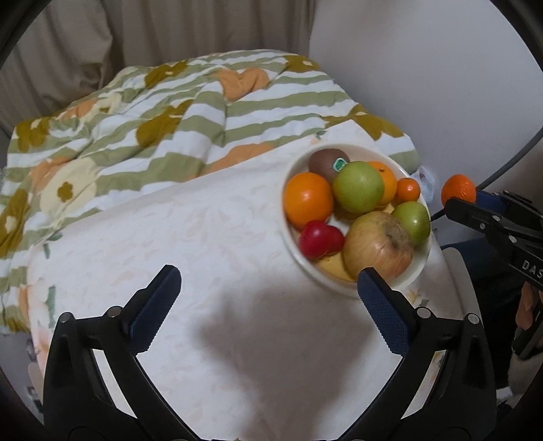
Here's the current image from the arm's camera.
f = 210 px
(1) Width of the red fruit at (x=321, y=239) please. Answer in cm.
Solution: To grasp the red fruit at (x=321, y=239), the gripper must open about 3.3 centimetres.
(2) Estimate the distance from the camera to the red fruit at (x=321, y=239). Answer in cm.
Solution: The scene depth at the red fruit at (x=321, y=239) is 17.3 centimetres.
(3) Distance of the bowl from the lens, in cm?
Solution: From the viewpoint of this photo, the bowl is 26.2 centimetres away.
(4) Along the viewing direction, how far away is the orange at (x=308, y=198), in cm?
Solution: The camera is separated from the orange at (x=308, y=198) by 19.0 centimetres.
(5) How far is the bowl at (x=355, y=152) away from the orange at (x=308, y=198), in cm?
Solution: The vector from the bowl at (x=355, y=152) to the orange at (x=308, y=198) has a length of 12.7 centimetres.
